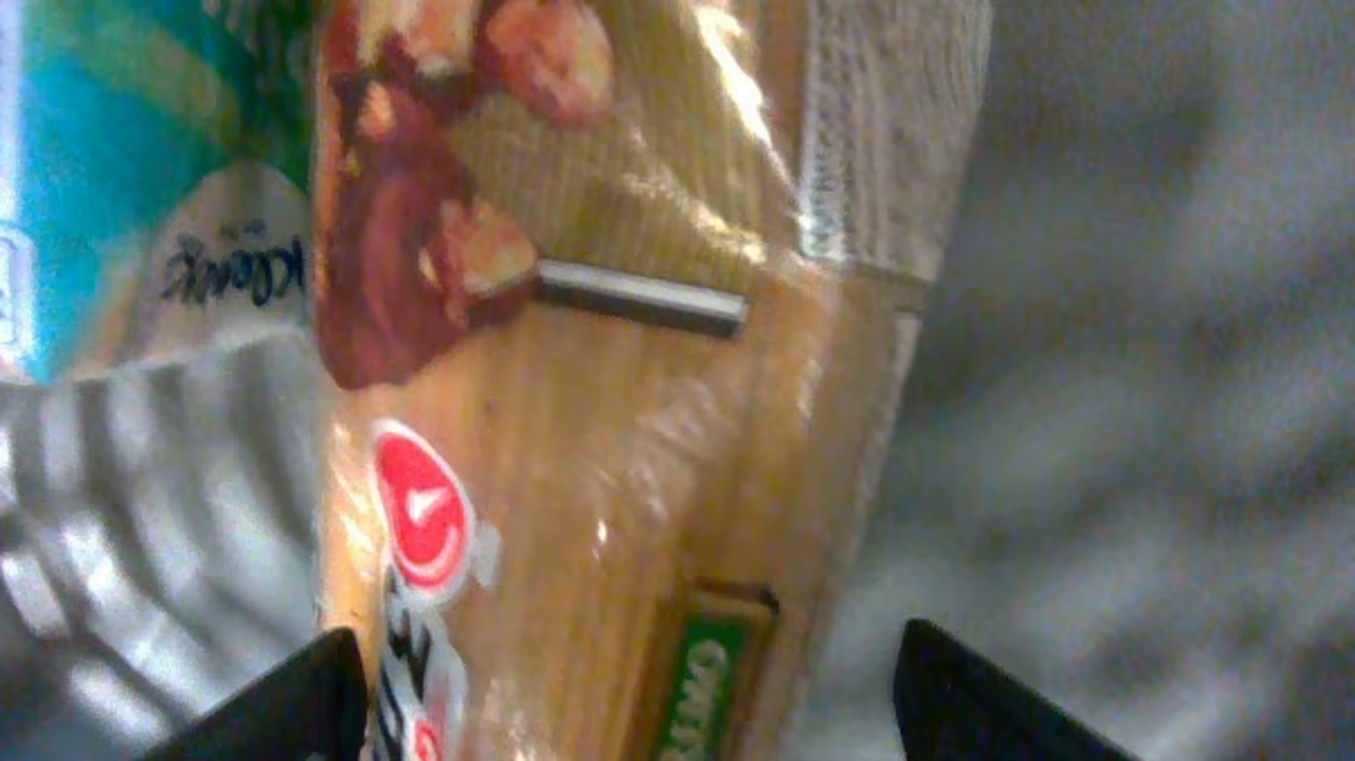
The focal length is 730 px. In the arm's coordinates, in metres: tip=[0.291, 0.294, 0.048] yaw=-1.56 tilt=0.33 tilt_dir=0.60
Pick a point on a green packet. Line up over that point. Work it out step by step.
Green packet: pixel (118, 113)
Going straight down, the gripper lands at: (629, 666)
Gap right in the image ≈ -0.047 m
Gap up in the image ≈ 0.066 m
Image right, in the arm's axes = (cos(yaw), sin(yaw)) = (cos(-1.56), sin(-1.56)) = (0.011, -1.000)
Image up, in the arm's axes = (-sin(yaw), cos(yaw)) = (1.000, 0.011)
Move = gap right × image right + gap up × image up = -0.047 × (0.011, -1.000) + 0.066 × (1.000, 0.011) = (0.065, 0.048) m
New position = tip + move = (0.291, 0.294) + (0.065, 0.048) = (0.356, 0.342) m
Distance to move = √(0.065² + 0.048²) = 0.081 m
Lined up before the move (within 0.02 m)? 0.081 ≥ 0.02, so no
